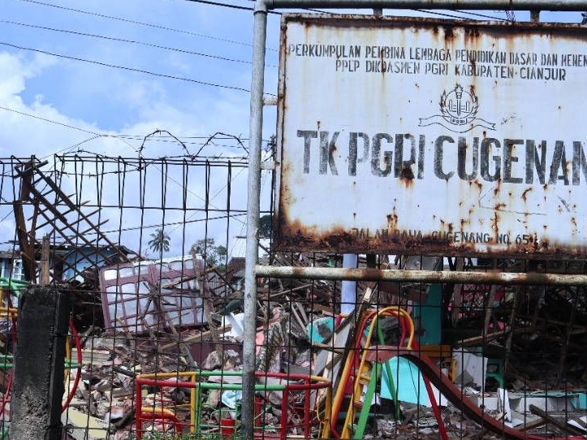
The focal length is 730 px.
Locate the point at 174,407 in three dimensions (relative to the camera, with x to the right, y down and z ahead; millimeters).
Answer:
(-1088, 1713, 6572)

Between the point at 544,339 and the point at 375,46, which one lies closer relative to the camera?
the point at 375,46

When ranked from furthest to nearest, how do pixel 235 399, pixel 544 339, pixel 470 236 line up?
pixel 544 339, pixel 235 399, pixel 470 236

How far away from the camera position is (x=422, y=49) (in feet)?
15.0

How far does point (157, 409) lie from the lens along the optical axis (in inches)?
310

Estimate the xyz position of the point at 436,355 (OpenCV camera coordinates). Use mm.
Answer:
(1558, 1476, 7997)

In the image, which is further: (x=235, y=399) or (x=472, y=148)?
(x=235, y=399)

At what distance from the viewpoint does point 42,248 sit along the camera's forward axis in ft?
21.8

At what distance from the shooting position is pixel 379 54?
4.56m

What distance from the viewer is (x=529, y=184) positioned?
14.8 feet

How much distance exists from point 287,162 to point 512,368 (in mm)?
8720

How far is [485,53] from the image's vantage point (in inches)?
180

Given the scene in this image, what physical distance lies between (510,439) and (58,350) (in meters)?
4.11

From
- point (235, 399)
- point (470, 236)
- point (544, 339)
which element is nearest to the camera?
point (470, 236)

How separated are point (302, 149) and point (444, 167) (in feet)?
2.85

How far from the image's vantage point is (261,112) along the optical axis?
447 cm

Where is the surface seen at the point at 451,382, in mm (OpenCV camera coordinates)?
(1251, 1295, 5824)

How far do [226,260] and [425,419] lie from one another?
5100 mm

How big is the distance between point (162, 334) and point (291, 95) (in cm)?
775

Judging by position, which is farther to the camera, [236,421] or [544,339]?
[544,339]

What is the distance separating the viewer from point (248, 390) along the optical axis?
14.3 feet

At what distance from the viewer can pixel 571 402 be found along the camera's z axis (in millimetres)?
8676

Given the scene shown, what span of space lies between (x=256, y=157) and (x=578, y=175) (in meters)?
1.96
